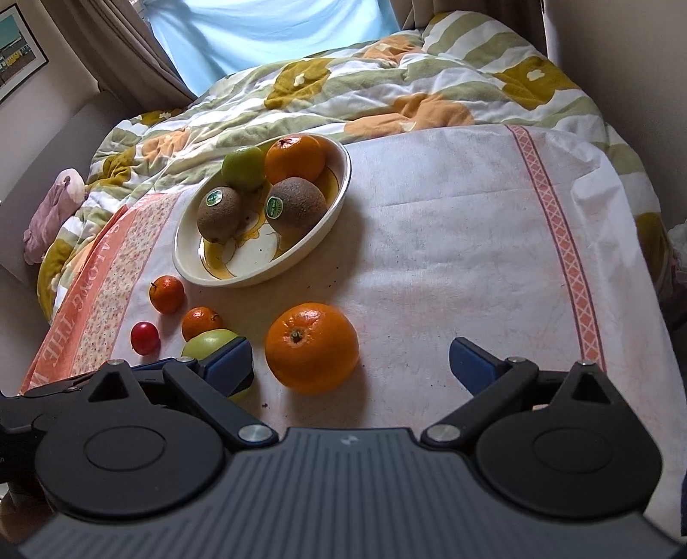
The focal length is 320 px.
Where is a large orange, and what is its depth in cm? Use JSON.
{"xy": [312, 346], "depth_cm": 17.9}
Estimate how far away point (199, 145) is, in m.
0.958
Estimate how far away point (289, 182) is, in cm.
26.6
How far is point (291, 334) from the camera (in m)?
0.184
